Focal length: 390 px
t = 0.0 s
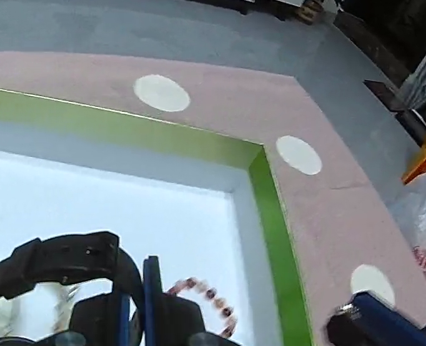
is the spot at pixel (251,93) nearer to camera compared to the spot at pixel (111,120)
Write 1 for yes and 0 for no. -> 0
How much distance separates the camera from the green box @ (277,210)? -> 30.9 cm
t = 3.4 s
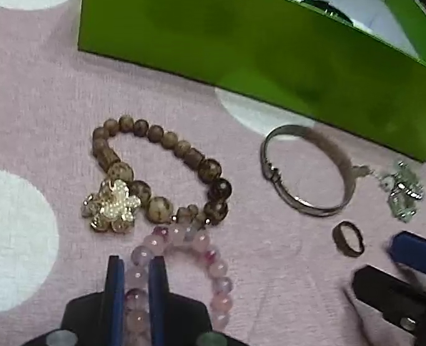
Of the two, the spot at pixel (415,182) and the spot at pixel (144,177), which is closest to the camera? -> the spot at pixel (144,177)
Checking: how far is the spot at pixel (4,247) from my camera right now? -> 13.5 cm
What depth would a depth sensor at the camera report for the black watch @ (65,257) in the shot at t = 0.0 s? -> 10.8 cm
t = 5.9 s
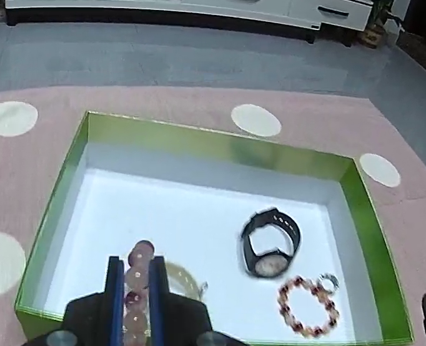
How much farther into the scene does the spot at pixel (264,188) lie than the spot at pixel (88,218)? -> 7.0 cm
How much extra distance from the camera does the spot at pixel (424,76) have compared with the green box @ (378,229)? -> 204.3 cm
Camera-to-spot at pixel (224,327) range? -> 29.1 cm
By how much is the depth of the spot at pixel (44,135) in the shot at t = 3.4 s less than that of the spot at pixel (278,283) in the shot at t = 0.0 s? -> 11.1 cm
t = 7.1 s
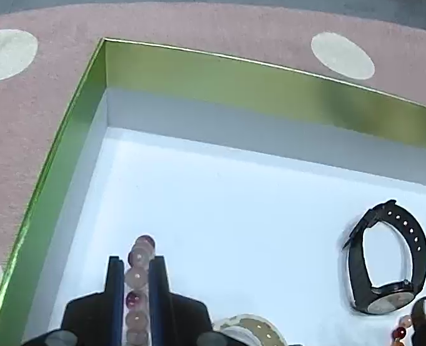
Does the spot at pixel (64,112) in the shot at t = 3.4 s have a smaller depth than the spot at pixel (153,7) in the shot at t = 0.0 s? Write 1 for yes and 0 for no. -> 1
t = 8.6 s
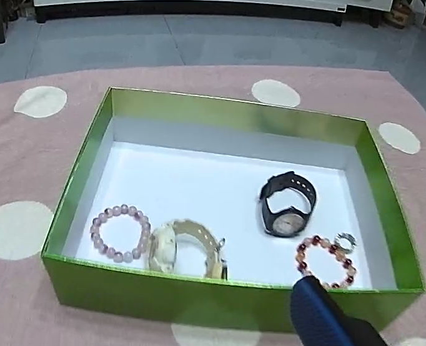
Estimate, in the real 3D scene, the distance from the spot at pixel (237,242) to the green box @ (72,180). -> 15.6 cm
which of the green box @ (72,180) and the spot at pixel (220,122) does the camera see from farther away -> the spot at pixel (220,122)
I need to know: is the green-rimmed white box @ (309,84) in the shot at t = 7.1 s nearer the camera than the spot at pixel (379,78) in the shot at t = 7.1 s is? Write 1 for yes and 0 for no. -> 1
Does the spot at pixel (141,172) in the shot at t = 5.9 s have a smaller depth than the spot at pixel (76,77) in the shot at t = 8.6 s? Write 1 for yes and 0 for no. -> 1
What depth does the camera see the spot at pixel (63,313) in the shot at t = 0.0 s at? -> 23.5 cm
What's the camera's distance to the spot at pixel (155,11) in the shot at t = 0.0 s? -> 167.8 cm
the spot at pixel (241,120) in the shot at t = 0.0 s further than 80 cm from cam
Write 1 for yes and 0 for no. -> 0
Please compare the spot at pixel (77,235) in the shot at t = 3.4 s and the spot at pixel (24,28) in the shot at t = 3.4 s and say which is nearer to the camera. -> the spot at pixel (77,235) in the shot at t = 3.4 s
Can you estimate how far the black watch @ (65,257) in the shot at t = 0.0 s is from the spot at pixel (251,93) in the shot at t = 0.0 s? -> 48.0 cm
